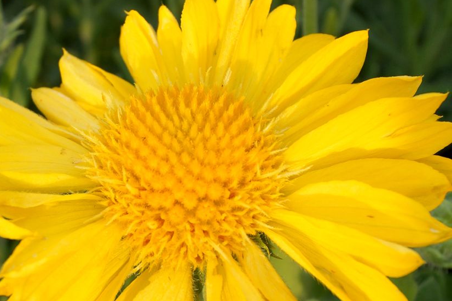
Prompt: The green leaf at pixel <30, 59> — depth? (in mm) Number only.
Response: 228

Prompt: From where this photo was taken, how far away is the yellow disc floret? (in mm) Number only.
Response: 160

Prompt: Along the viewing direction, how far away is the yellow petal at pixel <16, 168>? (in mm) Number only.
Response: 164

